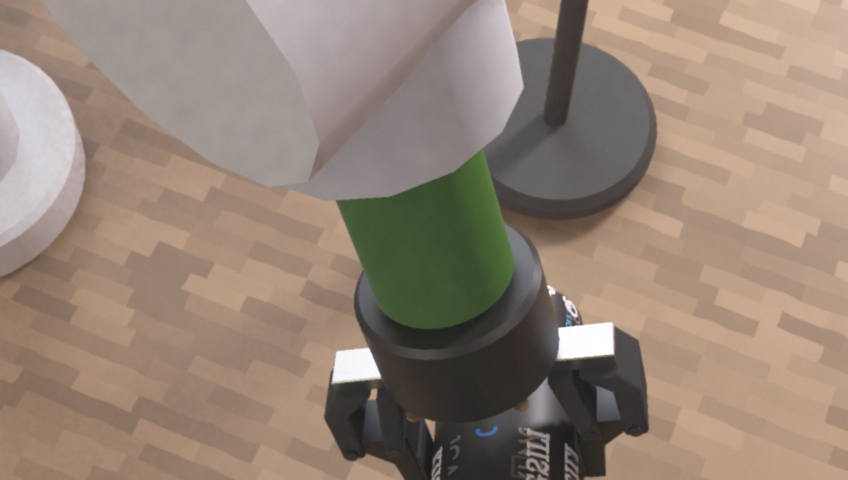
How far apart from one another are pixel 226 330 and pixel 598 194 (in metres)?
0.203

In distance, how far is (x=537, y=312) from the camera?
1.391 ft

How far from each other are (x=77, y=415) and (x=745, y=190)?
365mm

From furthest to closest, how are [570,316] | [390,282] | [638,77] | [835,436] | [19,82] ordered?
[638,77] > [19,82] > [835,436] > [570,316] > [390,282]

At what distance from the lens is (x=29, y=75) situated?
2.443 feet

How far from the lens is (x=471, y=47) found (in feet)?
1.118

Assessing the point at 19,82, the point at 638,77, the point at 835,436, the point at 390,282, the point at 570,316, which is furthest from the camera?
the point at 638,77

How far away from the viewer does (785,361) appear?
28.16 inches

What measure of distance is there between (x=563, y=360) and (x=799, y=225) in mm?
345

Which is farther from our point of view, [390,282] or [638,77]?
[638,77]

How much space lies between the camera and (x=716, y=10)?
815 millimetres

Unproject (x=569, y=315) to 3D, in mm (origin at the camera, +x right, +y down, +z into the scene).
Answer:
(54, 28, 524)

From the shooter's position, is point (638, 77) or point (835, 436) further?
point (638, 77)

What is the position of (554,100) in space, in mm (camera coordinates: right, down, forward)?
(67, -72, 736)

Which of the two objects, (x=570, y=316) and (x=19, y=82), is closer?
(x=570, y=316)

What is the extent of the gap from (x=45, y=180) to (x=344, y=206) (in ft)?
1.201

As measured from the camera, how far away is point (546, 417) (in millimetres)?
484

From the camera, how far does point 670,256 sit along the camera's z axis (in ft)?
2.432

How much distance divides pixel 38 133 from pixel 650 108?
12.65 inches

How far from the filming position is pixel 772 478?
2.253ft

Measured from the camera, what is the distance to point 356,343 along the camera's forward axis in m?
0.716

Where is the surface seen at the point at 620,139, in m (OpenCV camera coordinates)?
(0.104, -0.053, 0.753)

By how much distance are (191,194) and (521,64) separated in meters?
0.191
